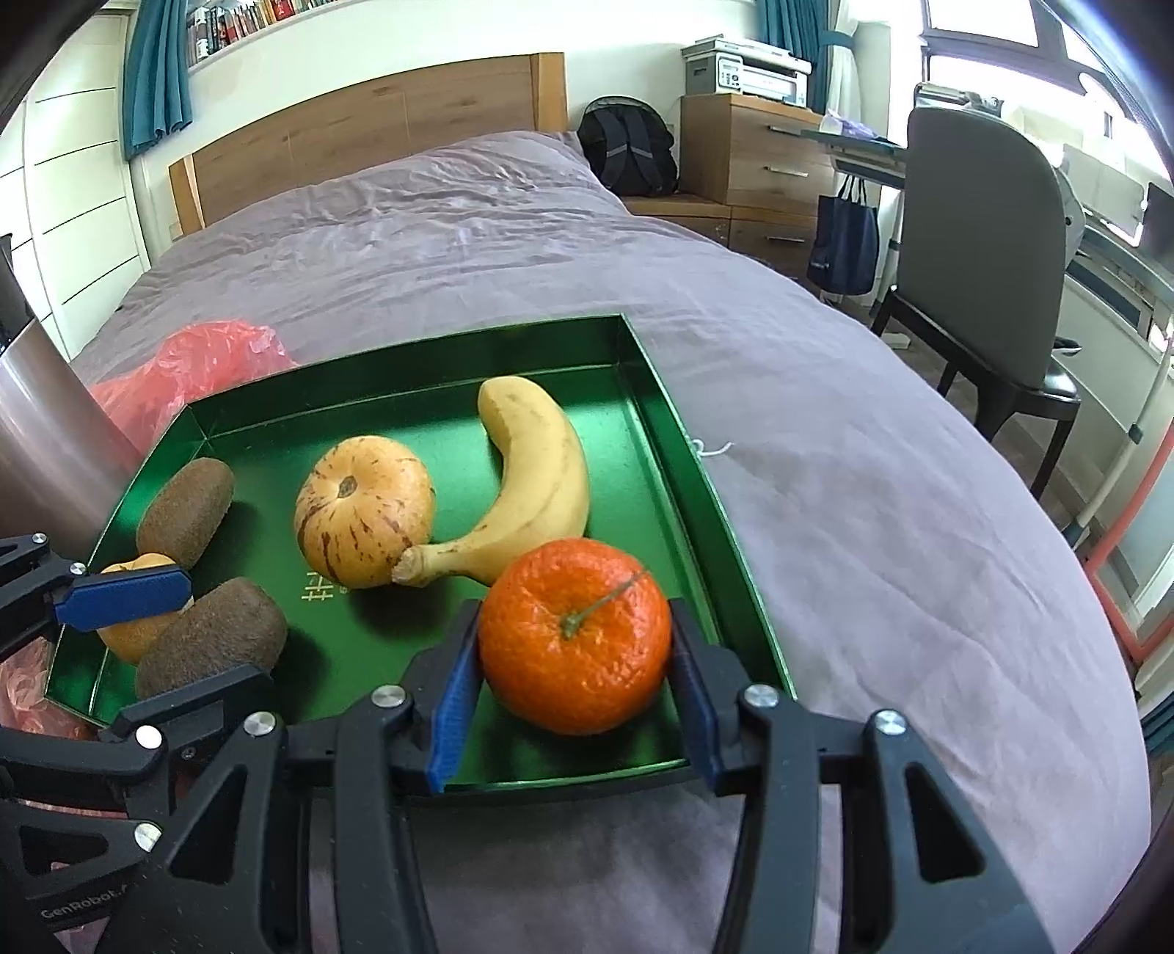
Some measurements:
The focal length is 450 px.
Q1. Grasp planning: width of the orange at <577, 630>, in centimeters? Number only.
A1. 4.3

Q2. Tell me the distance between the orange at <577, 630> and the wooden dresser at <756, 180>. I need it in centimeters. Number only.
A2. 162.6

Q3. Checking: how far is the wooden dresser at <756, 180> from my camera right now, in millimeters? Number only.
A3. 1153

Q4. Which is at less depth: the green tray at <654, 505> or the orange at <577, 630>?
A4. orange

